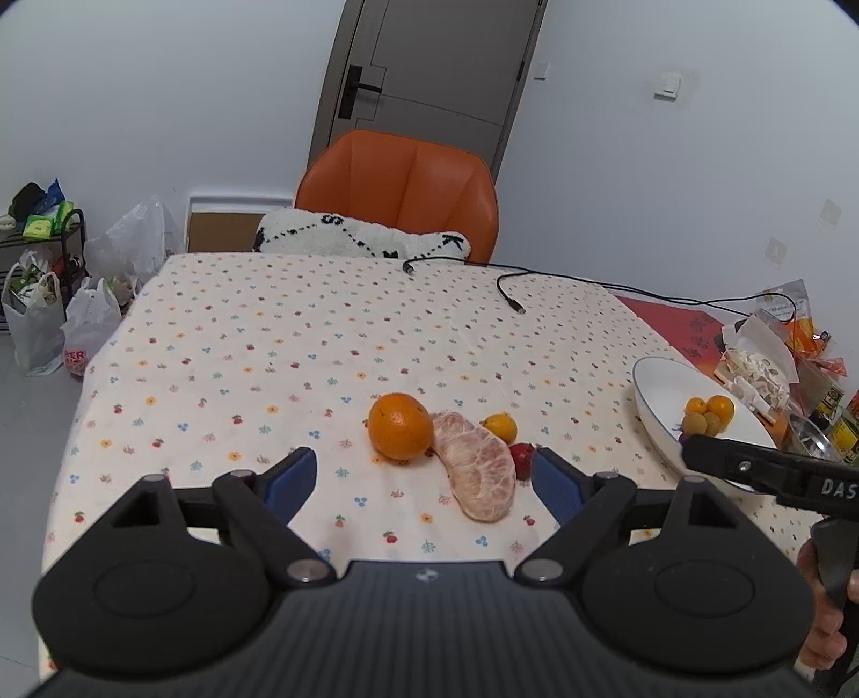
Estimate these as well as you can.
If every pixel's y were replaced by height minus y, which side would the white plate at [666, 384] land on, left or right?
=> right
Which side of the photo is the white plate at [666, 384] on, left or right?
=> right
